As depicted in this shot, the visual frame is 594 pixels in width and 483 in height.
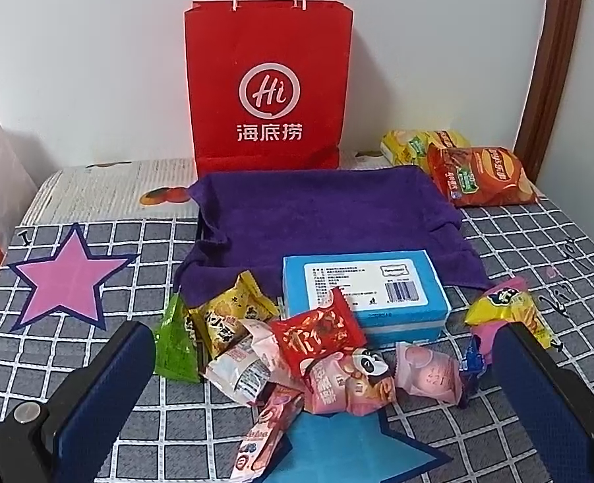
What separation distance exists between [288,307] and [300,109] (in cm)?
31.3

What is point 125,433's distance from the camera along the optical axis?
314 millimetres

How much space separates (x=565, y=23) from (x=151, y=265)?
857mm

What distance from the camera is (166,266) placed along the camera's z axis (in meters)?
0.486

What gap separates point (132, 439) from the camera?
1.023ft

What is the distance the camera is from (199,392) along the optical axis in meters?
0.358

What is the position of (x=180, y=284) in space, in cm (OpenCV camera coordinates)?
(-12.9, 4.8, 43.7)

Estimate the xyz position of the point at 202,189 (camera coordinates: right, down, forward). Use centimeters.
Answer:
(-13.4, -7.2, 56.0)

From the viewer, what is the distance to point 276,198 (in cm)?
59.5

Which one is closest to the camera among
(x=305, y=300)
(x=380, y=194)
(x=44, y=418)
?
(x=44, y=418)

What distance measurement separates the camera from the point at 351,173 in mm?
611

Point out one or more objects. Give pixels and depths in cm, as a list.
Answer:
- light blue box [365,289]: 39.3 cm
- purple cloth [326,218]: 56.9 cm
- red paper bag [266,86]: 53.5 cm
- red packet [322,335]: 34.5 cm

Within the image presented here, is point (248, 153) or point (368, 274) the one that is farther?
point (248, 153)

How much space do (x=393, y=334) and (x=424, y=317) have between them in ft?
0.117

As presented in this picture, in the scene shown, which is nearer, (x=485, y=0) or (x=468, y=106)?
(x=485, y=0)

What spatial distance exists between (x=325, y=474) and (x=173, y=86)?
1.970 ft

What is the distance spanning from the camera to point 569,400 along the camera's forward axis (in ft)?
0.228

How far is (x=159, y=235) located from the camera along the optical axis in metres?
0.527
